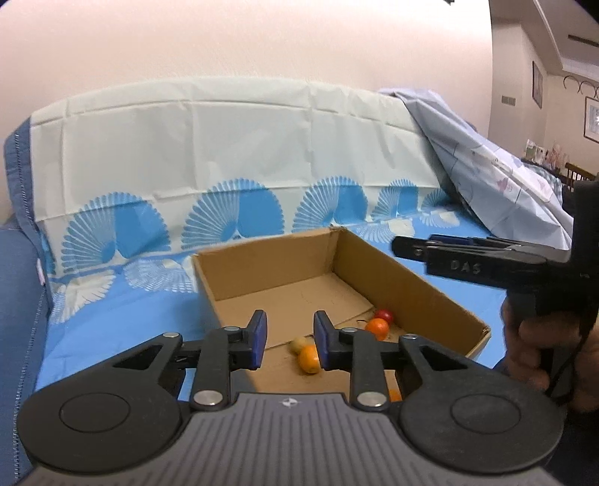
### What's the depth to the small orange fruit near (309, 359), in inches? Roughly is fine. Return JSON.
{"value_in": 14}

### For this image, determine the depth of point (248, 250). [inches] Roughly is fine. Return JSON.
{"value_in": 18}

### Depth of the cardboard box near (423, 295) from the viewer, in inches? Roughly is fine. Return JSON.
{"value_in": 15}

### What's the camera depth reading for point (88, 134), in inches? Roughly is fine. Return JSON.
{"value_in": 17}

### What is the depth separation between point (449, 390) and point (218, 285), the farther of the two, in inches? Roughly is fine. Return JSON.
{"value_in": 16}

